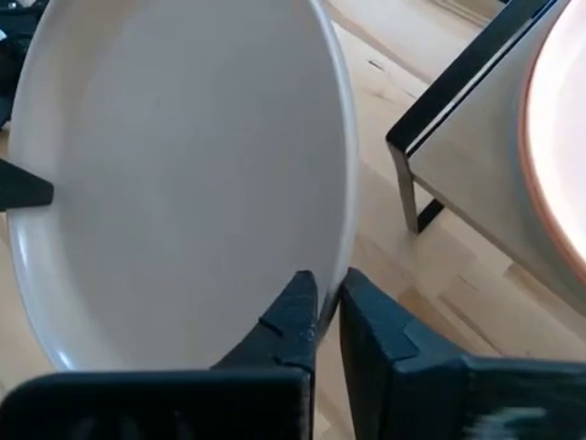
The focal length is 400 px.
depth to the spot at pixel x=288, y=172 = 12.5 centimeters
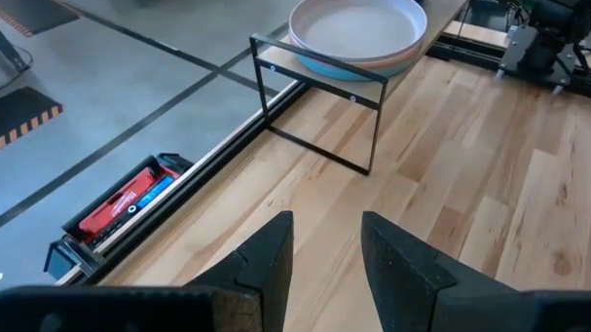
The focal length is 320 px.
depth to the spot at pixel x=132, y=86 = 218.8 centimeters
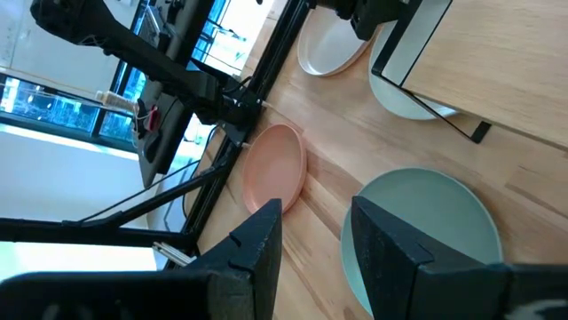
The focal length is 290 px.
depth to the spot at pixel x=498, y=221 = 28.5 centimeters
